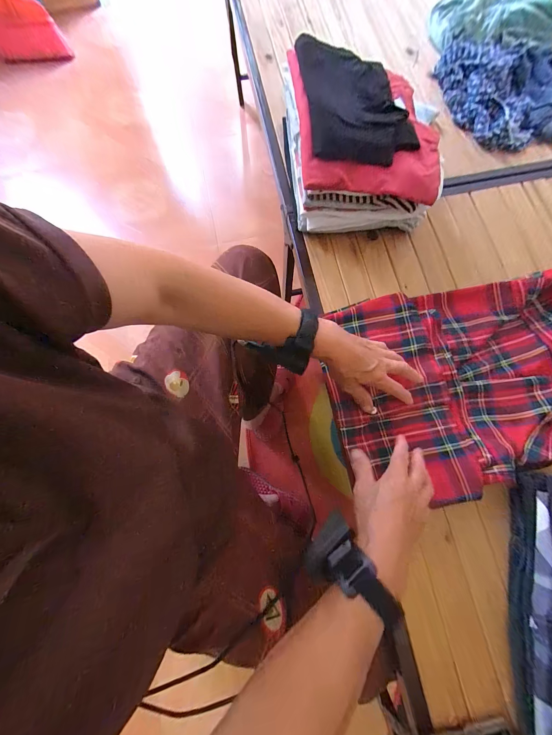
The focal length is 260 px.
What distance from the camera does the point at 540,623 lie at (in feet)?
1.050

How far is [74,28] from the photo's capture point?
120.8 centimetres

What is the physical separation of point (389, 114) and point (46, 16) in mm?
1733

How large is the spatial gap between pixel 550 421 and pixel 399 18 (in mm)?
1155

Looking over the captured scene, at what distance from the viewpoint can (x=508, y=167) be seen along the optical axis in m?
0.547

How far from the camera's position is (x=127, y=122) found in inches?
44.81

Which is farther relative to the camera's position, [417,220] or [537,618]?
[417,220]

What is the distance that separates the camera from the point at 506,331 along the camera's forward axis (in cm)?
45.1

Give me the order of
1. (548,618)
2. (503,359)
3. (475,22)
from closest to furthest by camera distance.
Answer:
(548,618) → (503,359) → (475,22)

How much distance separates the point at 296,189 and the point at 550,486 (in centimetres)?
59.2

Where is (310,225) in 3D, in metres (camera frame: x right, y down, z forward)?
(0.062, -0.259, 0.480)

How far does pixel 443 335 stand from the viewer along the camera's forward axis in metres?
0.435

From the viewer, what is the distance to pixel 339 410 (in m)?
0.408

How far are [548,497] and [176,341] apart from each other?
1.830 feet

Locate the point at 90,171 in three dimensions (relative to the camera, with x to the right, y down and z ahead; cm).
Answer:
(-79.4, -83.9, 113.1)

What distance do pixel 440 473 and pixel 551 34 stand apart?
3.252ft

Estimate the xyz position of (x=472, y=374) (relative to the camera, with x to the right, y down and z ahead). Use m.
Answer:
(0.320, 0.012, 0.431)

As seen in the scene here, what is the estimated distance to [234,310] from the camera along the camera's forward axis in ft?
0.966

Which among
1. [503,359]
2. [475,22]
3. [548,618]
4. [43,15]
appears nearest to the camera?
[548,618]

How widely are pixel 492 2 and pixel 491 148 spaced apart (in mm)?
419

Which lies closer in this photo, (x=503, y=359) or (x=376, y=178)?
(x=376, y=178)

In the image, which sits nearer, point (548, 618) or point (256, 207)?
point (548, 618)

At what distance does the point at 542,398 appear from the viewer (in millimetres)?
414
